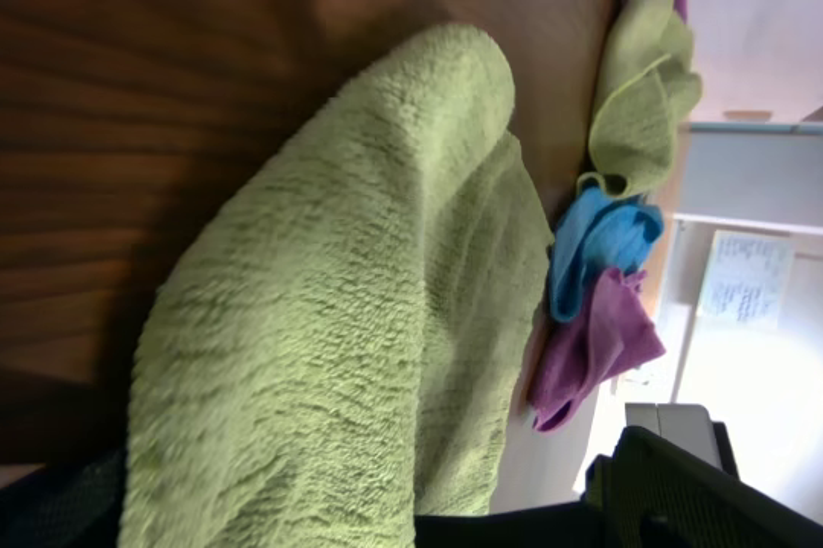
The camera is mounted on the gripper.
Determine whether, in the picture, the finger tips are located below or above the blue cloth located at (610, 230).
below

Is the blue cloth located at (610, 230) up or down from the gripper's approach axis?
down

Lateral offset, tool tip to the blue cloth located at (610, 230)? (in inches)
8.1 inches right

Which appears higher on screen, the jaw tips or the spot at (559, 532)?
the jaw tips

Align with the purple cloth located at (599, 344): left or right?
right

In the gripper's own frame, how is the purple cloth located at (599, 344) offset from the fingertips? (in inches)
7.5 inches right, 6.7 inches down, 11.2 inches forward

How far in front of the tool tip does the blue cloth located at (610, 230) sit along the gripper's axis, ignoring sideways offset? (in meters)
0.342 meters

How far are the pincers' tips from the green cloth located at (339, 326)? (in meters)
0.032 meters

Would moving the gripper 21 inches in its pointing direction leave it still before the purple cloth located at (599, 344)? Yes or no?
no

